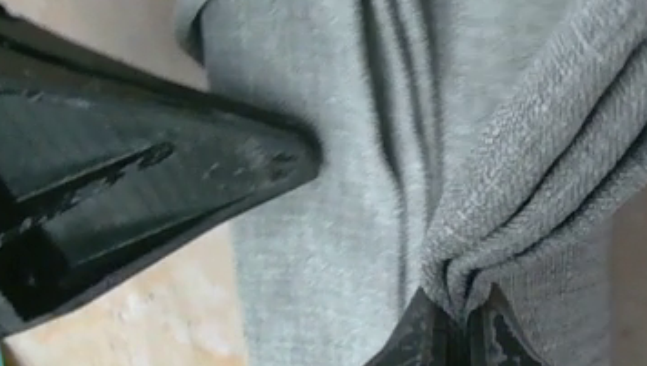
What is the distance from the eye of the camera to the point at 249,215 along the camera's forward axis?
23.2 centimetres

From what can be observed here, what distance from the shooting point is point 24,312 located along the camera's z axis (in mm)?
203

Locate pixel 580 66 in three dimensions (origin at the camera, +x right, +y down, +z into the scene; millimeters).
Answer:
(38, -17, 113)

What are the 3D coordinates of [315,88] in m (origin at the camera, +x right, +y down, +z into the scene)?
(-0.001, -0.023, 0.201)

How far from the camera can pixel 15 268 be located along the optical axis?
204mm

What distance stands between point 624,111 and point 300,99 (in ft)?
0.334

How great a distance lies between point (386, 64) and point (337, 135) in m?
0.026

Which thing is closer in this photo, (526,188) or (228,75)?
(526,188)

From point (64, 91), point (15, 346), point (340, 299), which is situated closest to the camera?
point (64, 91)

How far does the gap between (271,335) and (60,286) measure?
6.2 cm

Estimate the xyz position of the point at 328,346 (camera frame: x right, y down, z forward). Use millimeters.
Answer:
(2, 46, 224)

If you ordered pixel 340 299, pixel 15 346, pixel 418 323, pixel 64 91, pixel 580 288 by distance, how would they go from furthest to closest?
pixel 15 346, pixel 340 299, pixel 64 91, pixel 580 288, pixel 418 323

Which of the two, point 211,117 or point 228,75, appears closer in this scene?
point 211,117

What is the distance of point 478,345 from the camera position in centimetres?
10.7

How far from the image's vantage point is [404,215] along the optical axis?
18.9 cm

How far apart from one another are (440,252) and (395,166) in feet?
0.214

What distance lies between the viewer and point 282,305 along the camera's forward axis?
0.234m

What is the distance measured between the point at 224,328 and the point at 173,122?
0.107 m

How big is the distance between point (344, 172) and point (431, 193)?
28 millimetres

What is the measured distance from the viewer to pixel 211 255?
10.67 inches

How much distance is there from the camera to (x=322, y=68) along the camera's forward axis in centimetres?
19.7

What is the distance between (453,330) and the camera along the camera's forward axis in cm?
11.4
